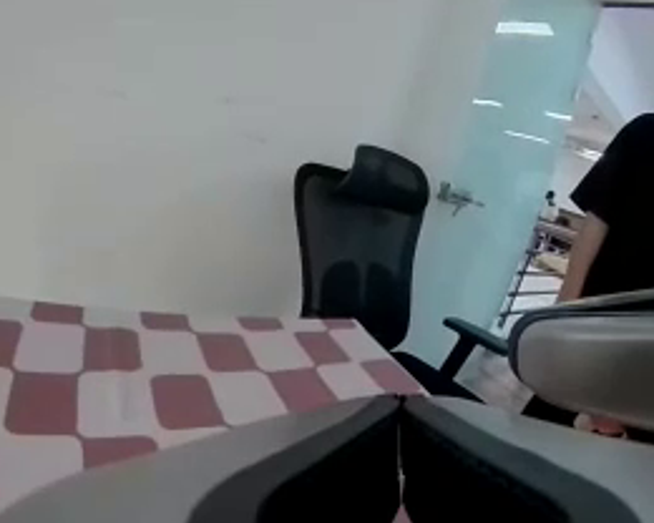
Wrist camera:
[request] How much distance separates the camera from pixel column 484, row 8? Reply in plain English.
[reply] Pixel column 484, row 8 has a depth from the camera of 47.0 in.
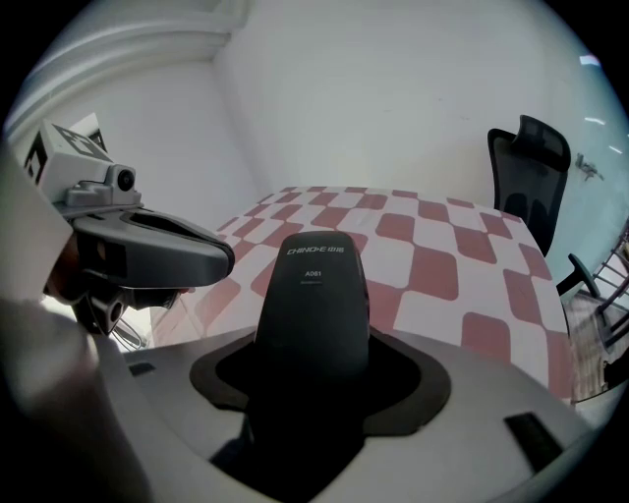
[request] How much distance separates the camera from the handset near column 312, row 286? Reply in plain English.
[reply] The handset near column 312, row 286 has a depth from the camera of 3.5 in.
